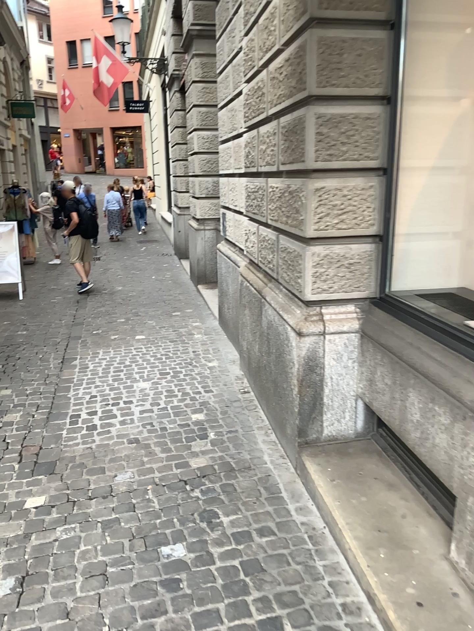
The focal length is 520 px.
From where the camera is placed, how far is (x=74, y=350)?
15.9ft

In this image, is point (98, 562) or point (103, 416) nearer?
point (98, 562)

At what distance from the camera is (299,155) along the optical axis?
2703 millimetres

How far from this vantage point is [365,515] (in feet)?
7.13

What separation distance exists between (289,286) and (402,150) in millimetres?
910

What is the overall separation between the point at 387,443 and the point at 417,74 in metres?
1.80

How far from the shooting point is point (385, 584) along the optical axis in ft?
6.01

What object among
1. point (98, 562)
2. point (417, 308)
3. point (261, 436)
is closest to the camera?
point (98, 562)

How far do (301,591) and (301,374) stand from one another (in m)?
1.10

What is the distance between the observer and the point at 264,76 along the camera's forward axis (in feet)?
10.0

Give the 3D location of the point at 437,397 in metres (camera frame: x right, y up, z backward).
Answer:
(0.76, -0.33, -1.97)

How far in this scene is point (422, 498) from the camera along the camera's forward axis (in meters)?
2.20

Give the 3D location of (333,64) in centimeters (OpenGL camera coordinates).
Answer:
(45, 113, -241)

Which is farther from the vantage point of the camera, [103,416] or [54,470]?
[103,416]

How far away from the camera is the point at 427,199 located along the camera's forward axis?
2693mm

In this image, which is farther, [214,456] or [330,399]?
[214,456]

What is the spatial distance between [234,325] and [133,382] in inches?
38.7

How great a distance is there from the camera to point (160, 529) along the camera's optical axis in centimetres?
233

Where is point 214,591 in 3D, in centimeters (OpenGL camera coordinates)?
(-8, -106, -196)

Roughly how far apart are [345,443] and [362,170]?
1.39 m

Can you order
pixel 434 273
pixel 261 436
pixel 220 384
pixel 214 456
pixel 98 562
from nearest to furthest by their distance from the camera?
pixel 98 562 < pixel 434 273 < pixel 214 456 < pixel 261 436 < pixel 220 384

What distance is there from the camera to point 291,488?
2621 millimetres

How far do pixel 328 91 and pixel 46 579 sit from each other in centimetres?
240
